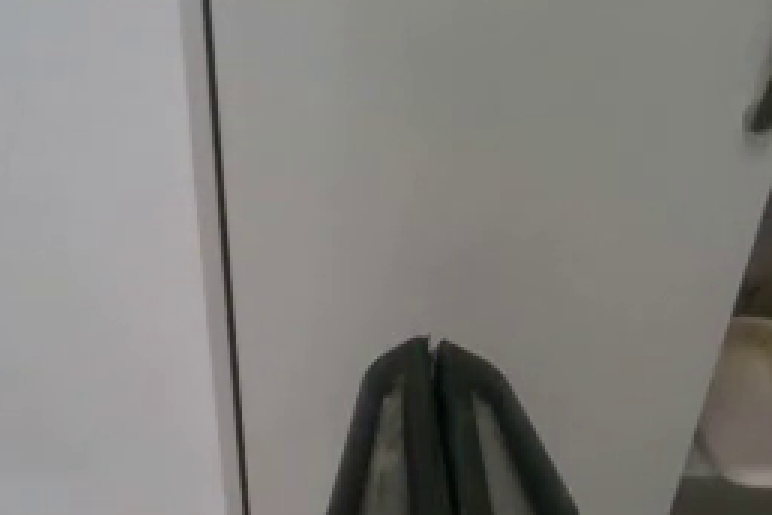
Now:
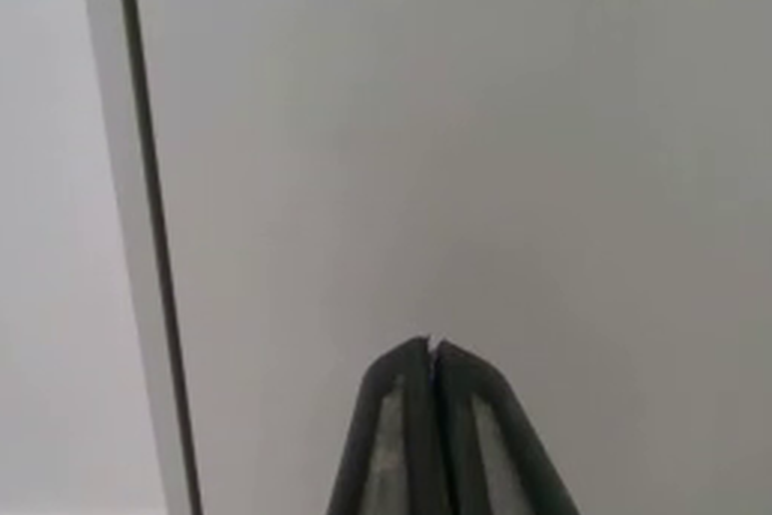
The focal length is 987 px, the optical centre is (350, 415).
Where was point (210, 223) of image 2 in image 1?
[282, 378]
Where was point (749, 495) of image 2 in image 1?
out of view
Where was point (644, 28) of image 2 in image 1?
[530, 280]
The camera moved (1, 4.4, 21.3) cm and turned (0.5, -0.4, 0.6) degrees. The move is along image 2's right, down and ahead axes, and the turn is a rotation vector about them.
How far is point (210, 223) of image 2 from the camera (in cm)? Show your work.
In image 1: (282, 378)
Lens distortion: small
With the camera's turn undone = (282, 378) rotated by (-0.5, 0.4, -0.6) degrees = (289, 387)
Parallax in y = 387 - 223 = 164 px
Pixels from centre = 387 - 415 = -28 px
Depth = (focal length * move down - pixels from centre * move ahead) / parallax = (987 * 4.4 - (-28) * 21.3) / 164 = (4342.8 - (-596.4)) / 164 = 4939.2 / 164 = 30.1 cm
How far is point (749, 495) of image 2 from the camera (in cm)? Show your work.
In image 1: out of view, so can't triangulate
Depth by eye ~ 39.0 cm
